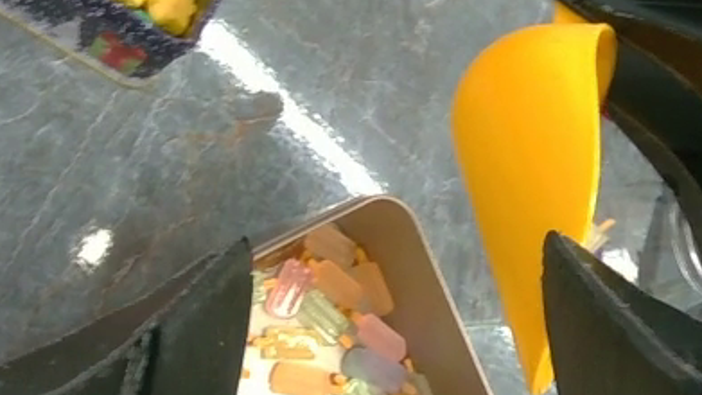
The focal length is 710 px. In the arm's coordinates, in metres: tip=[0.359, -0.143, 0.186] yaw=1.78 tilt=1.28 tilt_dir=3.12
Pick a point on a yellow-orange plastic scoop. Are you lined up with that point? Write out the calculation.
Yellow-orange plastic scoop: pixel (530, 96)
Going straight down, the gripper lands at: (135, 322)
Error right in the image ≈ 0.042 m
Error up in the image ≈ 0.046 m
Image right, in the arm's axes = (cos(yaw), sin(yaw)) = (cos(1.78), sin(1.78)) = (-0.208, 0.978)
Image up, in the arm's axes = (-sin(yaw), cos(yaw)) = (-0.978, -0.208)
Move = error right × image right + error up × image up = 0.042 × (-0.208, 0.978) + 0.046 × (-0.978, -0.208) = (-0.054, 0.032) m
Goal = tip + move = (0.359, -0.143) + (-0.054, 0.032) = (0.305, -0.111) m
Length of the move = √((-0.054)² + 0.032²) = 0.063 m
Lined up (within 0.02 m)? 0.063 ≥ 0.02, so no
